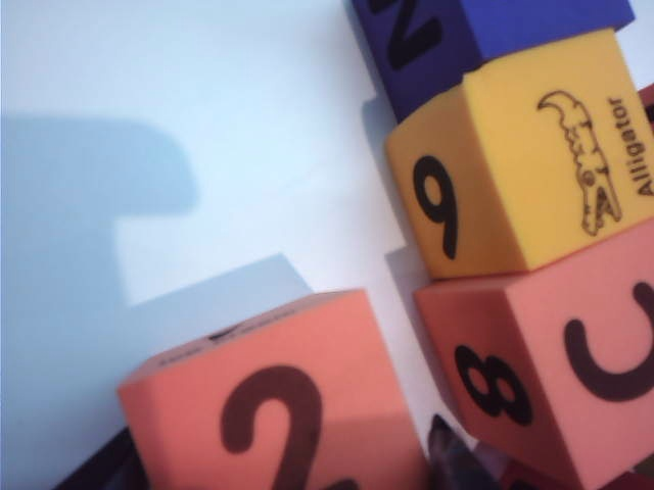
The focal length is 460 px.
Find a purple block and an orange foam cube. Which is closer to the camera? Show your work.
Purple block: at (425, 43), depth ≈ 12.8 cm
Orange foam cube: at (284, 400), depth ≈ 8.9 cm
Comparison: 8.9 < 12.8
Closer: orange foam cube
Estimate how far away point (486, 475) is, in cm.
8.0
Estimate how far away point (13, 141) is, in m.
0.128
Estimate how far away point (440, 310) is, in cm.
13.5
